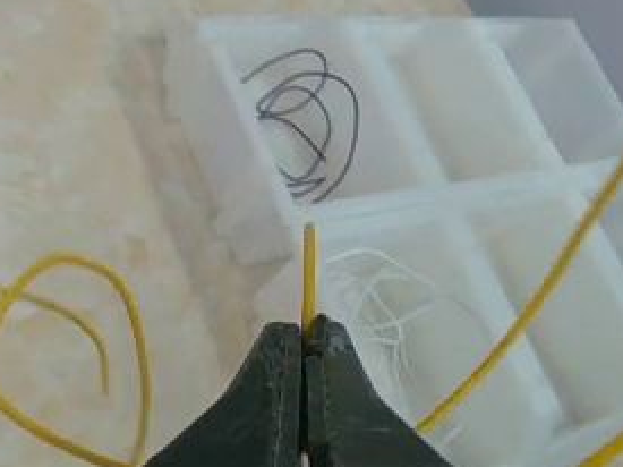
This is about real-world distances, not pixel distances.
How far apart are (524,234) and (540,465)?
0.18 metres

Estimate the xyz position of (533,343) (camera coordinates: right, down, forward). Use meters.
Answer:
(0.162, 0.080, 0.649)

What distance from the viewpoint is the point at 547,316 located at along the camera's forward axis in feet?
2.12

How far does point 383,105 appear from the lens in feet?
1.89

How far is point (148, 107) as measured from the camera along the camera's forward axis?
0.58 meters

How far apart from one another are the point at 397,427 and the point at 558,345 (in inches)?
22.57

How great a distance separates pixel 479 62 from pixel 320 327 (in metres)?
0.55

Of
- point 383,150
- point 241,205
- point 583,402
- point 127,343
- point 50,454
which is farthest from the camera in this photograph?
point 583,402

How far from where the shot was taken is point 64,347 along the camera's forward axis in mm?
470

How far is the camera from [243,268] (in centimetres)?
55.3

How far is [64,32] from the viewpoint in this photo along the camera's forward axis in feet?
1.87

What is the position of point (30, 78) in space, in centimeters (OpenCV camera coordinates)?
(-17.2, -9.5, 54.0)

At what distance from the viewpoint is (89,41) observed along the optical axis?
1.893 ft

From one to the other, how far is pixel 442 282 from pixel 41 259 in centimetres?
24.1

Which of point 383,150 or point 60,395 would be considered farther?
point 383,150

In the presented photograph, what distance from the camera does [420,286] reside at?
573mm

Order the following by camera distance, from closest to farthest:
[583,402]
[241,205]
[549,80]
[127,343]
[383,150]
[127,343] → [241,205] → [383,150] → [583,402] → [549,80]

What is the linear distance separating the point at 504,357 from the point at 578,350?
131 millimetres

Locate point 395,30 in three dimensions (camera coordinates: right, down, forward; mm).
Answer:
(64, -155, 677)

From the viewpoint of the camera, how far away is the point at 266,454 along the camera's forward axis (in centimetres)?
8.9

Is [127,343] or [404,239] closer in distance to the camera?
[127,343]

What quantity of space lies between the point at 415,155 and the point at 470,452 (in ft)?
0.62

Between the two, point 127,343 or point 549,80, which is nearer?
point 127,343
